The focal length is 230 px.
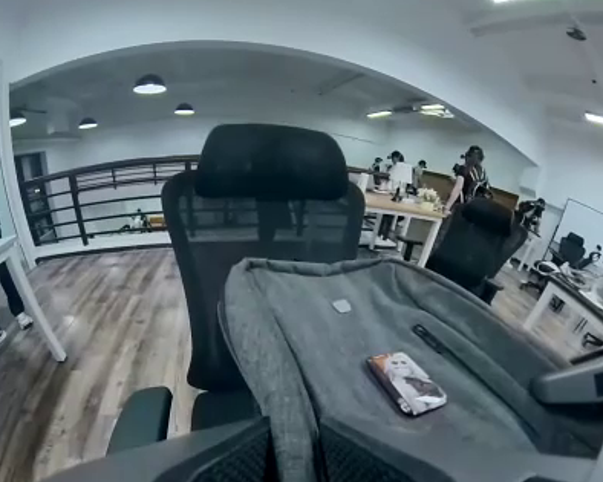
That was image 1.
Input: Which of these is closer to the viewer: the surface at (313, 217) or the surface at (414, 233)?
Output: the surface at (313, 217)
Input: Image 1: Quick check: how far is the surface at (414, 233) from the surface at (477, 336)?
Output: 9.9 feet
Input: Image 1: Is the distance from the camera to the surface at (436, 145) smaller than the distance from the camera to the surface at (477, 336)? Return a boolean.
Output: false
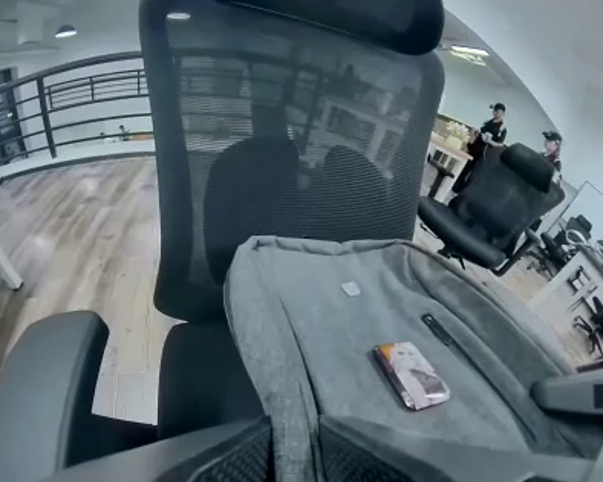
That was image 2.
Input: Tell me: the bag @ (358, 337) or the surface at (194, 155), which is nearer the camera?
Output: the bag @ (358, 337)
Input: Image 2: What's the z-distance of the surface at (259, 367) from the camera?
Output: 0.4 feet
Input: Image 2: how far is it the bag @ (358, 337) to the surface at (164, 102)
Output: 1.2 feet
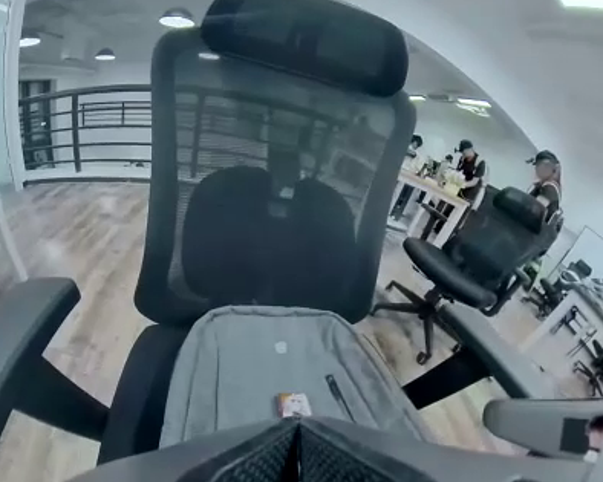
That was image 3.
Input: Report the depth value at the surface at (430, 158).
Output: 6.5 feet
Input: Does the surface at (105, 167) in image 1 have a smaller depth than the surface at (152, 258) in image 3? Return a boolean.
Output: false
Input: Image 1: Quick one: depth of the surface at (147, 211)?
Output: 8.4 feet
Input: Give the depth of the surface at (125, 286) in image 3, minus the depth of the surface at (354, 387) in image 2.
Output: 2.7 feet
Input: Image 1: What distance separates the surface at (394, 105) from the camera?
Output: 17.0 feet
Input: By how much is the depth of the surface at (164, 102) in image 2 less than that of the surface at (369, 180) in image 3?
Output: 0.6 feet
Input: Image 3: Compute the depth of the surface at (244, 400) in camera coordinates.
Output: 0.8 feet
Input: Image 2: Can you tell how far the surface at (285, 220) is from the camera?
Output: 1.2 feet
